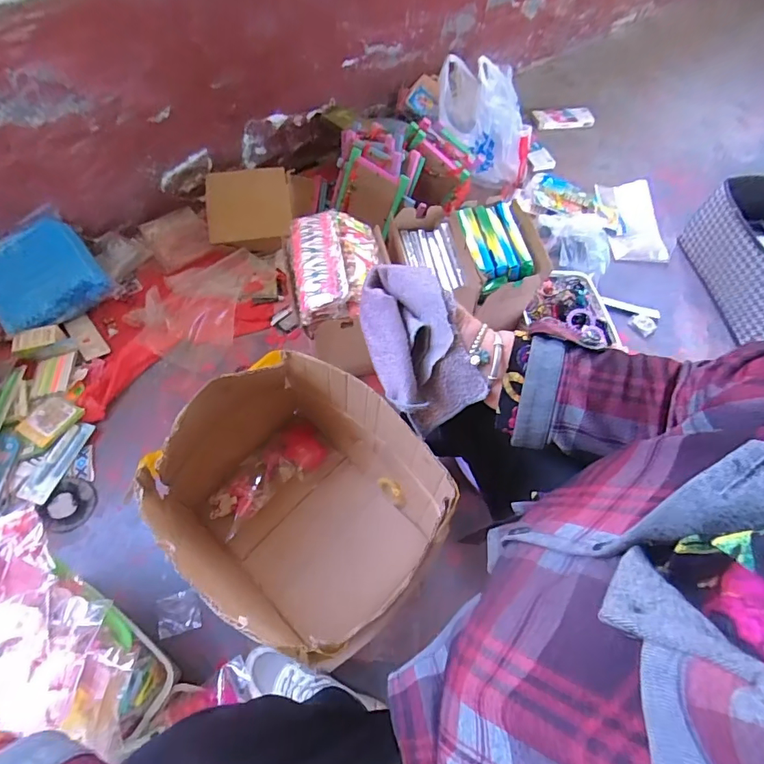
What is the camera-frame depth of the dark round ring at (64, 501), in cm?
81.0
